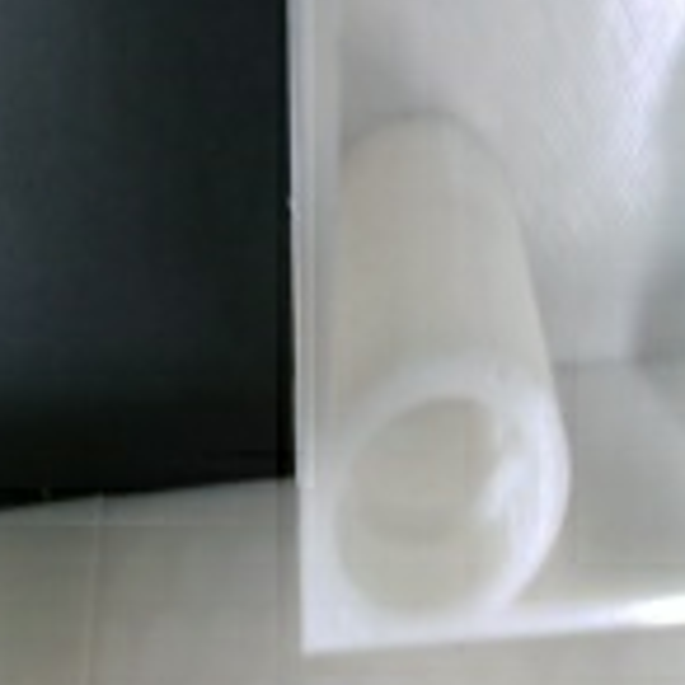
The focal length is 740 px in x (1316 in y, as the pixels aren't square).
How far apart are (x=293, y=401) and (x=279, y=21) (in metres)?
0.040

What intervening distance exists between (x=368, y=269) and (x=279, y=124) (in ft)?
0.064

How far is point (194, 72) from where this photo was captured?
99mm

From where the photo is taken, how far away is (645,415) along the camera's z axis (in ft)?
0.410

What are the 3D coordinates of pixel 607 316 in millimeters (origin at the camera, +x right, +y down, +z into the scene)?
(41, -2, 121)

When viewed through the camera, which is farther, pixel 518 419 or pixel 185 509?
pixel 185 509

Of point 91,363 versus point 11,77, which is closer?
point 11,77

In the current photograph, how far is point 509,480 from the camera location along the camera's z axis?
101mm

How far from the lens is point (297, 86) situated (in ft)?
0.331

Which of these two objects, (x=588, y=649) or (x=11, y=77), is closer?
(x=11, y=77)

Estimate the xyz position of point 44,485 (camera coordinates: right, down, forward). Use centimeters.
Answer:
(-5.3, 1.4, 12.8)

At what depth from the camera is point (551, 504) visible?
0.317ft

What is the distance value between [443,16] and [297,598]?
0.057 metres

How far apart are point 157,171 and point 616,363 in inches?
2.96

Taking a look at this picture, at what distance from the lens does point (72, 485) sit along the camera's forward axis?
12.9 cm

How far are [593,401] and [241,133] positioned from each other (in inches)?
2.45

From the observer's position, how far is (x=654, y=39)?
0.101 m

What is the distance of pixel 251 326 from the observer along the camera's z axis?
11.8 centimetres

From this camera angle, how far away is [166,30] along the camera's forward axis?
0.314 feet

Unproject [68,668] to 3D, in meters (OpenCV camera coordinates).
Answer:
(-0.045, 0.030, 0.117)
